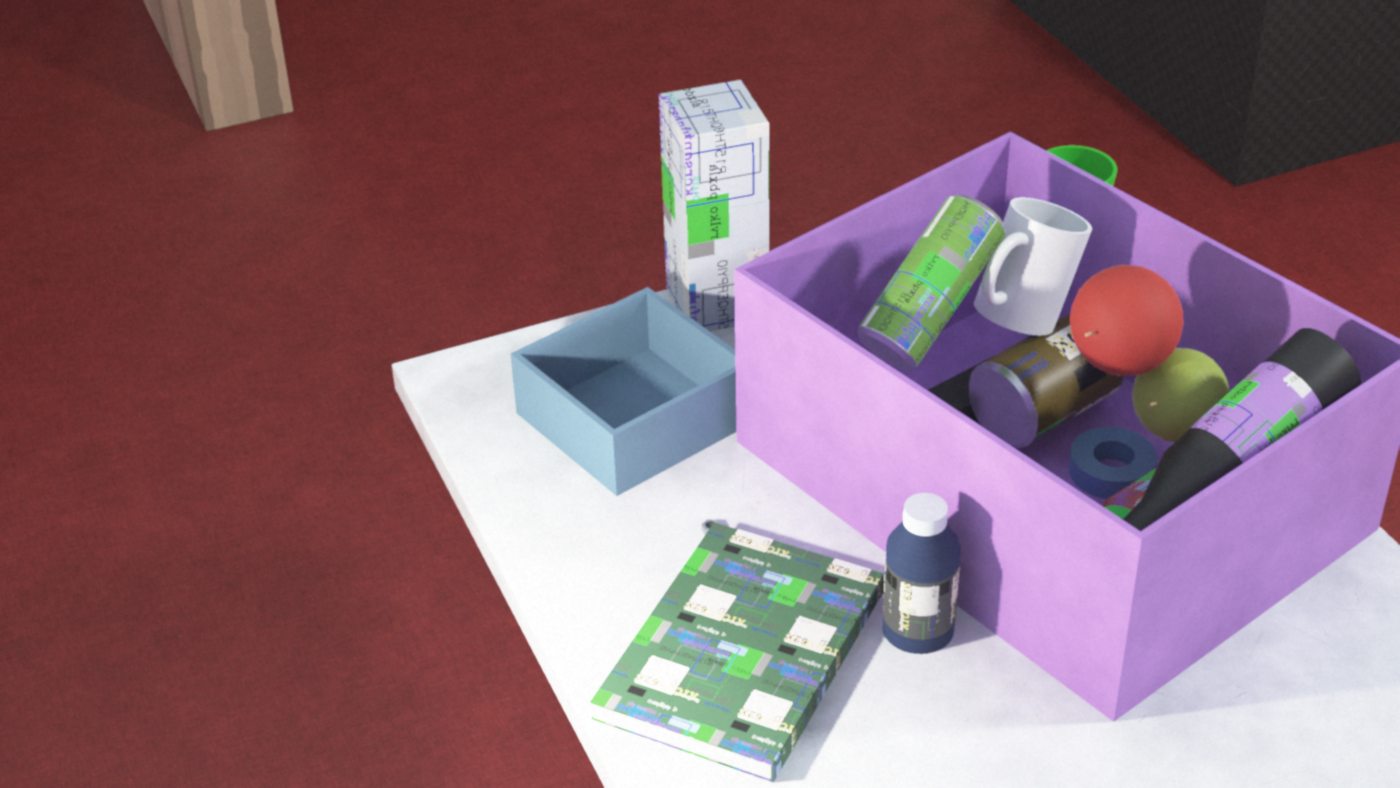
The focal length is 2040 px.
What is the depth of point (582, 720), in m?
1.415
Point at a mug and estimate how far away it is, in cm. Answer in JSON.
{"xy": [1032, 266], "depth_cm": 157.4}
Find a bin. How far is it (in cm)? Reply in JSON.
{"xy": [626, 384], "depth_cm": 170.4}
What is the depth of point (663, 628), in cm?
145.7
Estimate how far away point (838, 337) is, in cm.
147.1
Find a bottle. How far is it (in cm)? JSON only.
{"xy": [1250, 420], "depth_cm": 140.9}
